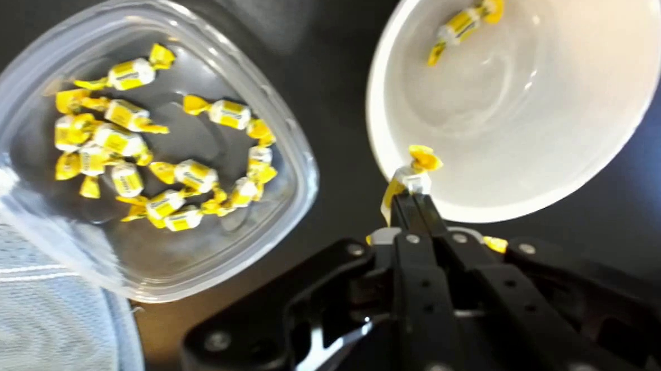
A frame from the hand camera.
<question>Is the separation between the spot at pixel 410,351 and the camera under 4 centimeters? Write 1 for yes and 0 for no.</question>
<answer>0</answer>
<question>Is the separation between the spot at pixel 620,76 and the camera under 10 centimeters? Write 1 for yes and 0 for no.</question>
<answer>0</answer>
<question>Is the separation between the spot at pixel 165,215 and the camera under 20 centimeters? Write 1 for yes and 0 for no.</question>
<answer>0</answer>
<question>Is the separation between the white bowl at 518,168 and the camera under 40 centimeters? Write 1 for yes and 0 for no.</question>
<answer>1</answer>
